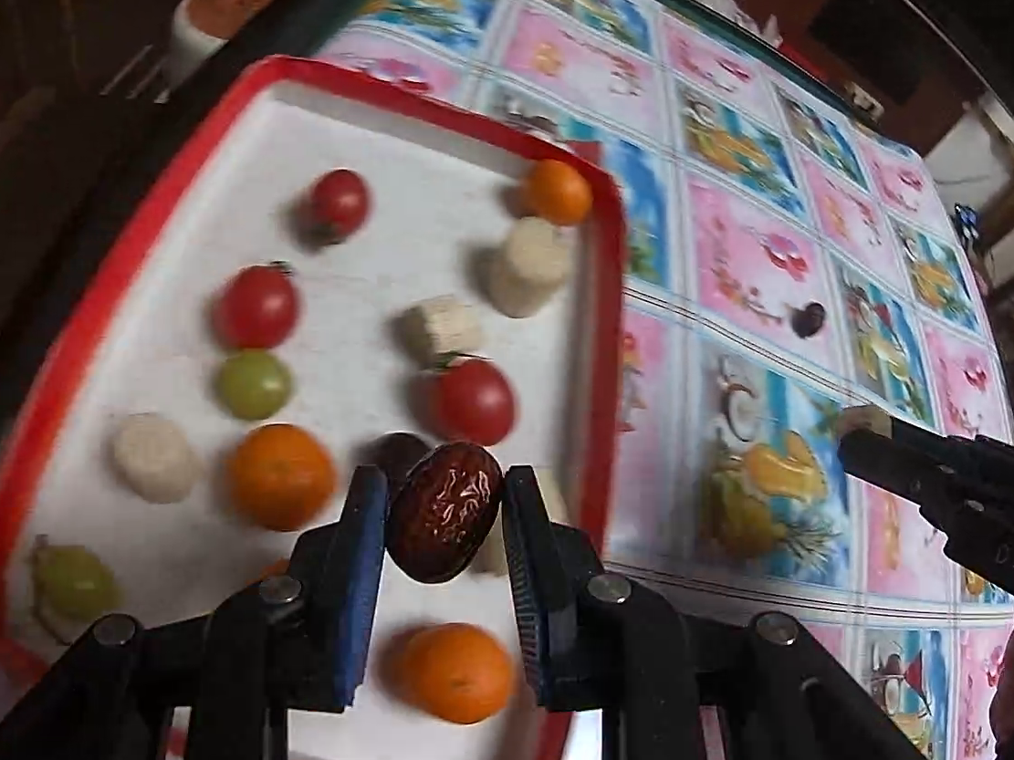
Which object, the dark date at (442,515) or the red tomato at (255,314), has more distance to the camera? red tomato
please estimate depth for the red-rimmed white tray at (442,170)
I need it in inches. 11
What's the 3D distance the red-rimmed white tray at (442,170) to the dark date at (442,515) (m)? 0.21
